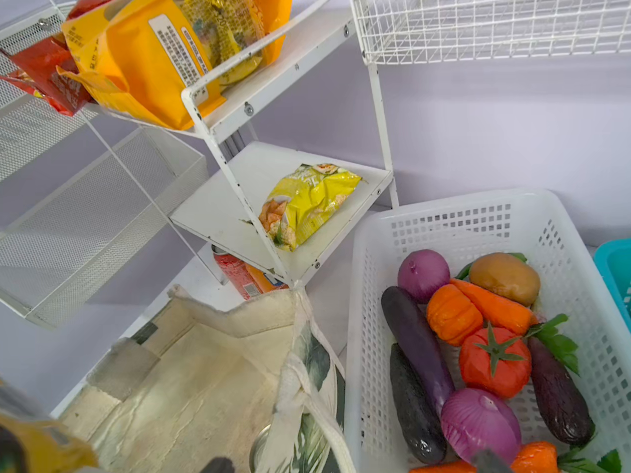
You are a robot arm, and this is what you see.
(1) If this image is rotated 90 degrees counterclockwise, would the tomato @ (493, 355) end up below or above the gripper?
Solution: above
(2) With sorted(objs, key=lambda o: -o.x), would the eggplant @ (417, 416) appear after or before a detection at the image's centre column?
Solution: before
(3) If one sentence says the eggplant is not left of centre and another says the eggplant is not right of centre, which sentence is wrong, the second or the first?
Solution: the second
